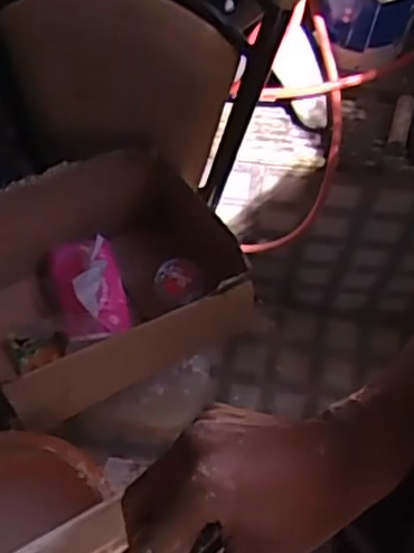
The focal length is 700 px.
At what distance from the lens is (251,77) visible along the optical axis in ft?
3.126

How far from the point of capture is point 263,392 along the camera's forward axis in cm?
155.3

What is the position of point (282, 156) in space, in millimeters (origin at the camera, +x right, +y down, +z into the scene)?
(125, -195, 1177)

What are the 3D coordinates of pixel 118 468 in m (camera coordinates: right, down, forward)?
(-0.133, 0.287, 1.035)

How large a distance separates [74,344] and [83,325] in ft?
0.101

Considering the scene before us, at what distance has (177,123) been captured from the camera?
103.5 cm

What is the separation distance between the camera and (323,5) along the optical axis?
113.6cm

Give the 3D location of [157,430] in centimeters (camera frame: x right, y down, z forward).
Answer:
(-7.3, 22.7, 102.7)

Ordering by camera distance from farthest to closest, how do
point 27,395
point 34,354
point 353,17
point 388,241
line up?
point 388,241 → point 353,17 → point 34,354 → point 27,395

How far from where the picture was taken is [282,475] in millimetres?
320

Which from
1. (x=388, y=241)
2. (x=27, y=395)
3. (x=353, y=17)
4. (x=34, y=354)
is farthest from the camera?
(x=388, y=241)

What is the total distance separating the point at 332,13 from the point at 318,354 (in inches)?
28.99

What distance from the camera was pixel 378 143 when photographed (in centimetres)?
116.3

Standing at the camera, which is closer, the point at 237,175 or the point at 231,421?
the point at 231,421

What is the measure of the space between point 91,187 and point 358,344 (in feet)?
2.771

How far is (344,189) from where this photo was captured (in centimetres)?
124.0

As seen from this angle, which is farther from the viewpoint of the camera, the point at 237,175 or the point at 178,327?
the point at 237,175

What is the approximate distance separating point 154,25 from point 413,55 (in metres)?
0.501

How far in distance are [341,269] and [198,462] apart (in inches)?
47.42

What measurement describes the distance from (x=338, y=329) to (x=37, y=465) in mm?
907

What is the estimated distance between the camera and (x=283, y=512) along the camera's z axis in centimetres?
31.4

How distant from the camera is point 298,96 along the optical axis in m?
1.169

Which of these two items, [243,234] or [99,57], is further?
[243,234]
